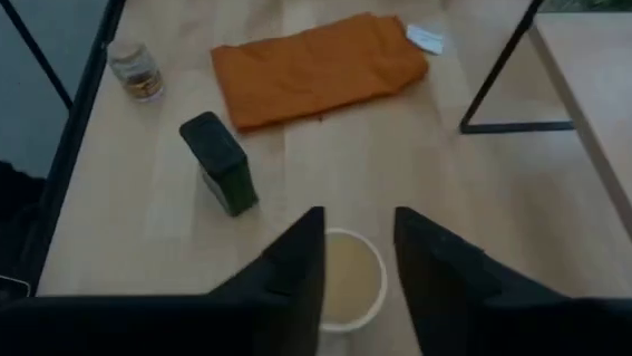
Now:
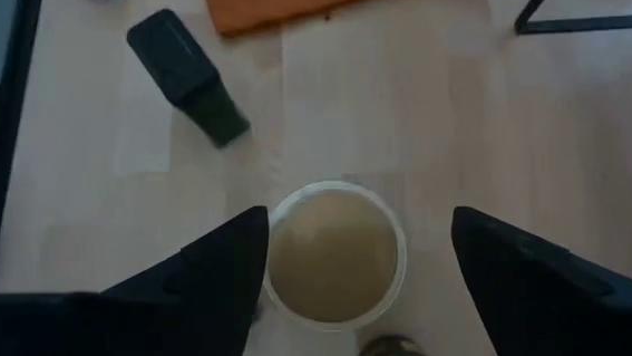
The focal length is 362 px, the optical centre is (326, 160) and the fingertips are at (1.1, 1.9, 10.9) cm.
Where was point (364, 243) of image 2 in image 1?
[357, 269]
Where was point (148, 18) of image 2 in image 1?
[197, 117]
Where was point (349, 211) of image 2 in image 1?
[346, 247]
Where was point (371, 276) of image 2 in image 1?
[363, 292]
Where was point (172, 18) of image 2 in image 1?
[213, 117]
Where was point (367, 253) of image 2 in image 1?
[359, 277]
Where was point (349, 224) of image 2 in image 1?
[346, 257]
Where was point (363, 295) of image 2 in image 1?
[358, 306]
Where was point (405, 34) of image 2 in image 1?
[380, 132]
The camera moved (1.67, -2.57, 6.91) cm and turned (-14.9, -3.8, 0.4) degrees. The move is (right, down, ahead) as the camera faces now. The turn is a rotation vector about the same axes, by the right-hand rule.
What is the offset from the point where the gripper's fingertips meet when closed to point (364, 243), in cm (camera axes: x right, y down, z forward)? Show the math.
In image 1: (357, 269)
Lens distortion: small
With the camera's turn undone = (357, 269) rotated by (14.9, 3.8, -0.4) degrees = (380, 172)
Disparity in y = 172 - 243 = -71 px
Pixels from centre = 172 - 160 = 12 px
Depth = (focal length * move down - pixels from centre * move ahead) / disparity = (362 * (-2.57) - 12 * 6.91) / (-71) = (-930.34 - 82.92) / (-71) = -1013.26 / (-71) = 14.3 cm
Right of the camera = (x - centre x) * depth / focal length = (364 - 326) * 14.3 / 362 = 1.5 cm
Down from the camera = (y - centre y) * depth / focal length = (243 - 160) * 14.3 / 362 = 3.3 cm
Offset = (right, down, depth) - fingertips = (1.5, 3.3, 14.3) - (1.1, 1.9, 10.9) = (0.4, 1.4, 3.4) cm
Between the fingers? no
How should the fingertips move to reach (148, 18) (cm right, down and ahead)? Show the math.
In image 1: (197, 117)
Lens distortion: small
With the camera's turn undone = (197, 117) rotated by (14.9, 3.8, -0.4) degrees = (215, 19)
Disparity in x = 215 - 148 = 67 px
Pixels from centre = 215 - 326 = -111 px
Depth = (focal length * move right - pixels from centre * move ahead) / disparity = (362 * 1.67 - (-111) * 6.91) / 67 = (604.54 - (-767.01)) / 67 = 1371.55 / 67 = 20.5 cm
Right of the camera = (x - centre x) * depth / focal length = (148 - 326) * 20.5 / 362 = -10.1 cm
Down from the camera = (y - centre y) * depth / focal length = (18 - 160) * 20.5 / 362 = -8.0 cm
Offset = (right, down, depth) - fingertips = (-10.1, -8.0, 20.5) - (1.1, 1.9, 10.9) = (-11.2, -9.9, 9.6) cm
Between the fingers? no
